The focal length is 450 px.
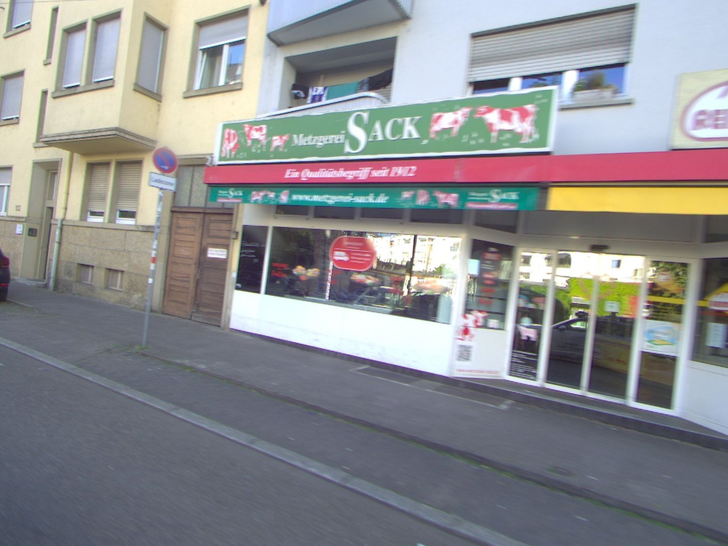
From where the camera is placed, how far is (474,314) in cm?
725

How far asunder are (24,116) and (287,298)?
13075 mm

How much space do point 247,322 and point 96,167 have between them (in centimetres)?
759

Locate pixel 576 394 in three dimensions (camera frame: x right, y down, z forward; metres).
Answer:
(3.31, 1.82, 6.97)

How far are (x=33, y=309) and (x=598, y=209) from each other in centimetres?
1113

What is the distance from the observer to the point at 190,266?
10.7 meters

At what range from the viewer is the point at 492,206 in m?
5.88

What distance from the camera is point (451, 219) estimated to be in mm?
7423

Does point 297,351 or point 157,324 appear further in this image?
point 157,324

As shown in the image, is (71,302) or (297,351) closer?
(297,351)

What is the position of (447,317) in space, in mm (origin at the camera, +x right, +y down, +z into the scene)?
(1364, 702, 7325)

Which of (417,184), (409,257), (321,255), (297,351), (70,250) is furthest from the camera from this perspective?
(409,257)

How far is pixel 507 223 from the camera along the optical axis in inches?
303

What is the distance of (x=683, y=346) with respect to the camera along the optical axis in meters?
6.29

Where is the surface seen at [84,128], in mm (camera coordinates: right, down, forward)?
(-7048, -3498, 11366)

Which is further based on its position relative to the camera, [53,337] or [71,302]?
[71,302]

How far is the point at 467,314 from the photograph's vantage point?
7178 millimetres

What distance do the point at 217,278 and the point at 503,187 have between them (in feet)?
22.5

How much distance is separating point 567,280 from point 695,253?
33.4 ft

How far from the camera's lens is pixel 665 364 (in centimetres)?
894

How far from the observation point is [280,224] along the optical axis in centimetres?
913

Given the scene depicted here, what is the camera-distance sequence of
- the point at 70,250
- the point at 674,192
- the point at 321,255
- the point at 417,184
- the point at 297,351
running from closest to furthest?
the point at 674,192, the point at 417,184, the point at 297,351, the point at 321,255, the point at 70,250

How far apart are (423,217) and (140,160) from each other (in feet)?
26.1
